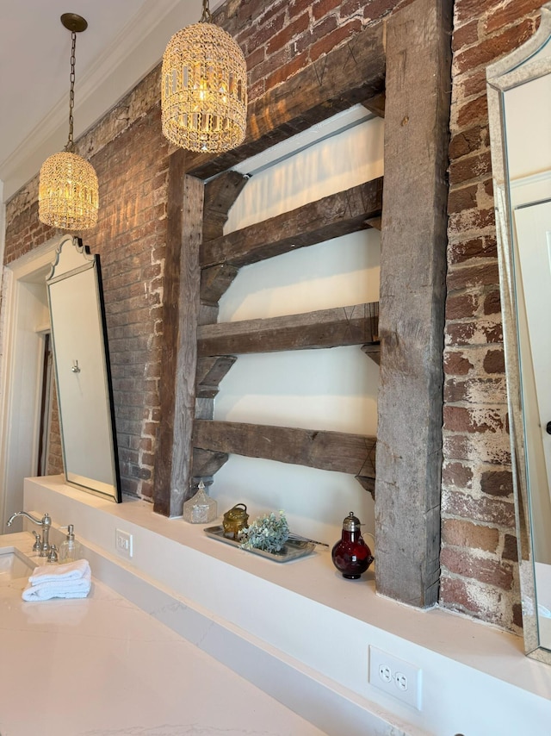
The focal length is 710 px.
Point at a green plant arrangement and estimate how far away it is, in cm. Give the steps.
Position in the image: (266, 533)
Opposite edges: (241, 542), (288, 525)
Size in the image = √((288 - 241)² + (542 - 525)²) = 50 px
True size ≈ 13.5 cm
Distance = focal length · true size / size in the image = 710 · 13.5 / 50 = 191.7 cm
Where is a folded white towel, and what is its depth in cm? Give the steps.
Position in the image: (58, 589)
Opposite edges: (22, 595), (90, 583)
Size in the image = √((90 - 22)² + (595 - 583)²) = 69 px
True size ≈ 21.3 cm
Distance = focal length · true size / size in the image = 710 · 21.3 / 69 = 219.2 cm
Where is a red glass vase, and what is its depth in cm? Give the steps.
Position in the image: (351, 550)
Opposite edges: (350, 511), (352, 579)
Size in the image = √((352 - 350)² + (579 - 511)²) = 68 px
True size ≈ 16.2 cm
Distance = focal length · true size / size in the image = 710 · 16.2 / 68 = 169.1 cm
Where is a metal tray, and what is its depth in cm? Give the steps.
Position in the image: (277, 557)
Opposite edges: (205, 533), (310, 553)
Size in the image = √((310 - 205)² + (553 - 533)²) = 107 px
True size ≈ 28.3 cm
Distance = focal length · true size / size in the image = 710 · 28.3 / 107 = 187.8 cm
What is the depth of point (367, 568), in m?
1.70
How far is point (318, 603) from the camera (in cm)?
159.5
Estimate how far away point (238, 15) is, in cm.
228.8
